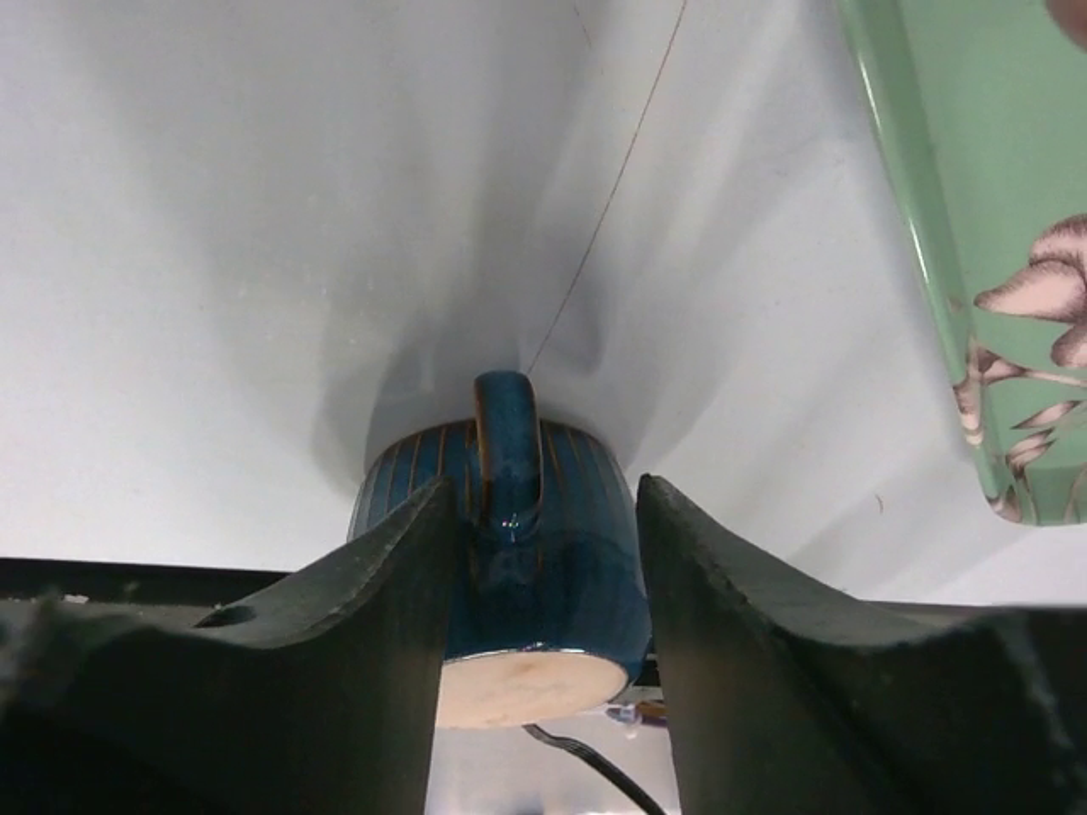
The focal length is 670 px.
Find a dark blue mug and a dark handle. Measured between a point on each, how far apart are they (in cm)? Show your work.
Dark blue mug: pixel (549, 615), depth: about 15.4 cm
Dark handle: pixel (506, 423), depth: about 15.2 cm
Gap across the image: about 4.6 cm
Depth gap = 15.4 - 15.2 = 0.2 cm
Distance = sqrt(gap across the image^2 + depth gap^2) = sqrt(4.6^2 + 0.2^2) = 4.6 cm
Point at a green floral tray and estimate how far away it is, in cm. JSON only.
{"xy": [975, 84], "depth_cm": 11.7}
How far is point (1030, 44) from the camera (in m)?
0.113
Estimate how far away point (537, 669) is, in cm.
16.4
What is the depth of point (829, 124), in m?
0.125
